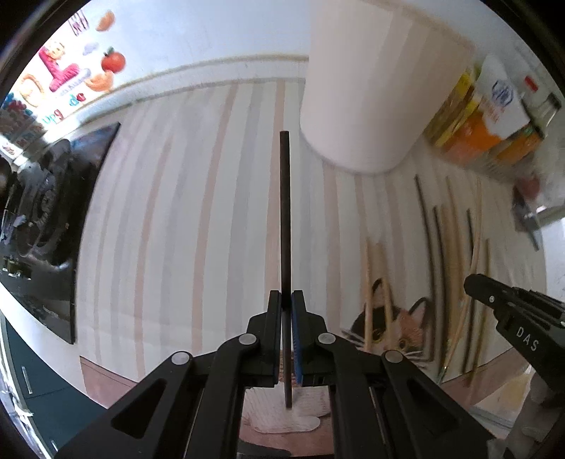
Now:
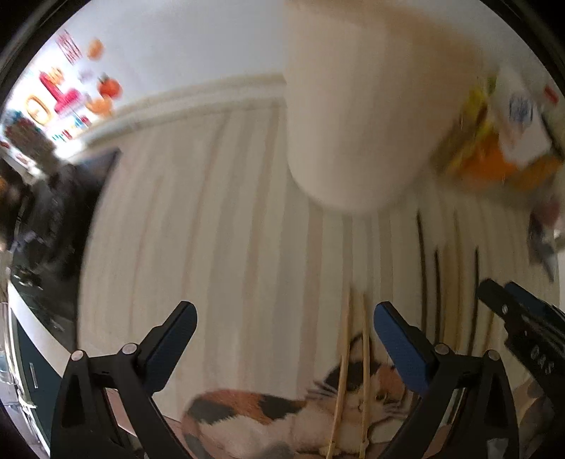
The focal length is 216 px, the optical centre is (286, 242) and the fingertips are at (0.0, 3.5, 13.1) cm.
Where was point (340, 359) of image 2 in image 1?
[364, 305]
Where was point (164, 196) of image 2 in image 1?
[173, 161]
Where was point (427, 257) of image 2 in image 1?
[428, 215]
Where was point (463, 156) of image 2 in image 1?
[452, 130]
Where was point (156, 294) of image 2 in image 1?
[170, 260]
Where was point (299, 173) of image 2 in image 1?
[313, 136]
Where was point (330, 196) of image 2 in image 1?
[343, 156]
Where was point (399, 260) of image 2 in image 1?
[405, 215]
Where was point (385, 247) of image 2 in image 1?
[392, 204]
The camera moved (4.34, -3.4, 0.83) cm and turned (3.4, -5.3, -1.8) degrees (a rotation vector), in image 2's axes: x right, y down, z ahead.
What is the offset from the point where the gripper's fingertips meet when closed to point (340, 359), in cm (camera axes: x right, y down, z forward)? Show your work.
In image 1: (364, 305)
Lens distortion: large, but it mostly cancels out here
Without the rotation = (364, 305) rotated by (-3.4, 5.3, 1.8) degrees = (387, 325)
Parallax in x = 387 - 340 = 47 px
Pixels from centre = 387 - 286 = 101 px
Depth = (focal length * move right - pixels from centre * move ahead) / parallax = (216 * 4.34 - 101 * 0.83) / 47 = (937.44 - 83.83) / 47 = 853.61 / 47 = 18.2 cm
Right of the camera: about 5.2 cm
Down from the camera: about 11.4 cm
From the fingertips = (right, down, depth) - fingertips = (5.2, 11.4, 18.2) - (0.0, 3.5, 13.1) = (5.2, 7.9, 5.1) cm
Between the fingers? no
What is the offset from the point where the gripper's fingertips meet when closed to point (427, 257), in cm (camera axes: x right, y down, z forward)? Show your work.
In image 1: (428, 215)
Lens distortion: too large to triangulate
Depth by eye: about 20.7 cm
Right of the camera: about 16.0 cm
Down from the camera: about 1.8 cm
From the fingertips = (right, down, depth) - fingertips = (16.0, 1.8, 20.7) - (0.0, 3.5, 13.1) = (16.0, -1.7, 7.6) cm
Between the fingers? no
